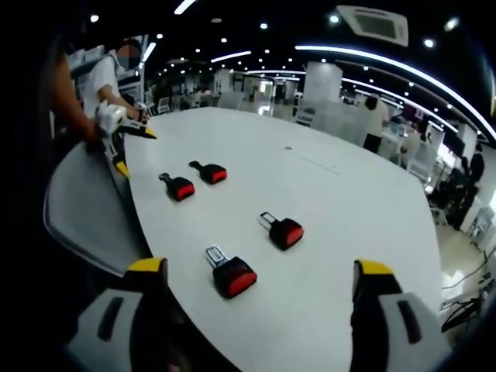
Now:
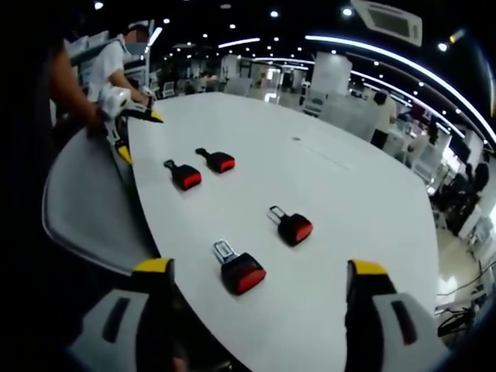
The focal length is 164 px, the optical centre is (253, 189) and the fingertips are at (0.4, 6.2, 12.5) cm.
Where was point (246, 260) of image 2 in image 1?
[236, 264]
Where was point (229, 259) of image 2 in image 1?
[220, 263]
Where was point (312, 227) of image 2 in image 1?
[303, 231]
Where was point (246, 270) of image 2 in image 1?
[237, 273]
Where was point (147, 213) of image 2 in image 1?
[143, 223]
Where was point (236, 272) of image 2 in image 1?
[227, 276]
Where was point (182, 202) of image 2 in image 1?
[176, 212]
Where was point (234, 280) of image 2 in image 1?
[225, 284]
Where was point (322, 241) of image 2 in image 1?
[314, 244]
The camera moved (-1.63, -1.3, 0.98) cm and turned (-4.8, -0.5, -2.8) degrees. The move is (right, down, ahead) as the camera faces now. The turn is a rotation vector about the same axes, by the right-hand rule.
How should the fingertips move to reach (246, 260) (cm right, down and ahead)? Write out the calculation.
Same point in image 1: (236, 264)
Lens distortion: small
Corrected for the turn = (236, 264) rotated by (4.8, 0.5, 2.8) degrees = (235, 247)
Disparity in y = 247 − 260 = -13 px
Pixels from centre = 247 − 189 = 58 px
Depth = (focal length × move down − pixels from centre × move ahead) / disparity = (164 × (-1.3) − 58 × 0.98) / (-13) = (-213.2 − 56.84) / (-13) = -270.04 / (-13) = 20.8 cm
Right of the camera ≈ -1.0 cm
Down from the camera ≈ 9.7 cm
Offset = (right, down, depth) − fingertips = (-1.0, 9.7, 20.8) − (0.4, 6.2, 12.5) = (-1.4, 3.5, 8.3) cm
Would closing now pinch that exact spot? no
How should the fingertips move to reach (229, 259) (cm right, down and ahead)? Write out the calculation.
Same point in image 1: (220, 263)
Lens distortion: too large to triangulate
Depth by eye ≈ 22.5 cm
Right of the camera ≈ -3.6 cm
Down from the camera ≈ 10.3 cm
Offset = (right, down, depth) − fingertips = (-3.6, 10.3, 22.5) − (0.4, 6.2, 12.5) = (-4.0, 4.1, 10.0) cm
Would closing now pinch that exact spot? no
